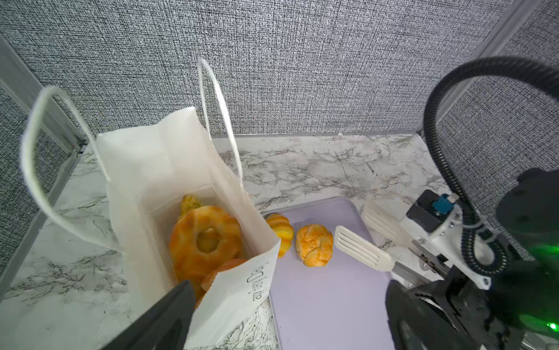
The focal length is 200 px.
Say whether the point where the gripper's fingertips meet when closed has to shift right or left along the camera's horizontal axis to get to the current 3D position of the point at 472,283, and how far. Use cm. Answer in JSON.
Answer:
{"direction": "right", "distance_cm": 18.4}

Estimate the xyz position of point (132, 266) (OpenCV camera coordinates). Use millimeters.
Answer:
(-128, 67, 160)

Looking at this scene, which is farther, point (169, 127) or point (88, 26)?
point (88, 26)

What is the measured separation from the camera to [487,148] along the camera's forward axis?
2.022 ft

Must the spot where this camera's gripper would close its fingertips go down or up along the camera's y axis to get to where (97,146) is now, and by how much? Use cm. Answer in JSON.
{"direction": "up", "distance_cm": 8.3}

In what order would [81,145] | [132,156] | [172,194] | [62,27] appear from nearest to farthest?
[132,156]
[172,194]
[62,27]
[81,145]

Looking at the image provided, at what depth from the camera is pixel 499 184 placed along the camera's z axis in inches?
23.38

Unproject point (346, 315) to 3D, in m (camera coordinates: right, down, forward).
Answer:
(0.114, 0.247, 0.378)

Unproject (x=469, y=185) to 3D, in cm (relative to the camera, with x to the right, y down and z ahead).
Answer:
(62.7, 1.8, 67.4)

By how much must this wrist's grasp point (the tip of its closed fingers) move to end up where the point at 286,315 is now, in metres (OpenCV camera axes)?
(-0.003, 0.187, 0.272)

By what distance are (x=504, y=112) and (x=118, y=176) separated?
0.921 m

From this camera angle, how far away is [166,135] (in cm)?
25.2

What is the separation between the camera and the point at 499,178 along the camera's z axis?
593 millimetres

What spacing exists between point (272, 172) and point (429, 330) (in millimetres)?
511

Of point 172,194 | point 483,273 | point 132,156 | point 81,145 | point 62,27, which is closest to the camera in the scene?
point 483,273

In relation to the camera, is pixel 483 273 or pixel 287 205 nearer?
pixel 483 273

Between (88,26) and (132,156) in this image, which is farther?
(88,26)

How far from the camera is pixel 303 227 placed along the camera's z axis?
1.421 ft

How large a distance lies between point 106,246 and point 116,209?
0.998 ft

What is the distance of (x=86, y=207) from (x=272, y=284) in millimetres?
443

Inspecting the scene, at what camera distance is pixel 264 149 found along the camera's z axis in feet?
2.011

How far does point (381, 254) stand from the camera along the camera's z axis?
10.85 inches

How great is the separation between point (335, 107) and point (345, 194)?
293 millimetres

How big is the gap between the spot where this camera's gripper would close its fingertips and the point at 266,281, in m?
0.191

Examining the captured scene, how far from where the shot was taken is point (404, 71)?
61.9 centimetres

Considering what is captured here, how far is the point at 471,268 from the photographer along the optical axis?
0.188 meters

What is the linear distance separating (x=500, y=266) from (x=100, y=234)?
24.90 inches
